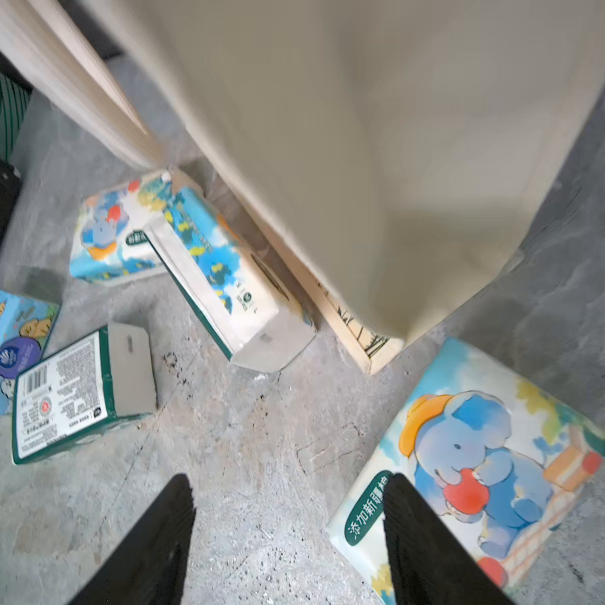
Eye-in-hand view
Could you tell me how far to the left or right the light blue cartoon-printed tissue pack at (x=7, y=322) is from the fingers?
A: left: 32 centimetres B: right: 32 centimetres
A
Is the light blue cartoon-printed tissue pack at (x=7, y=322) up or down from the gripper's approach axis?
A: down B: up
A
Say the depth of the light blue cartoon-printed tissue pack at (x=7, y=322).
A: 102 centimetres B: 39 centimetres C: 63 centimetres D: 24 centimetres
B
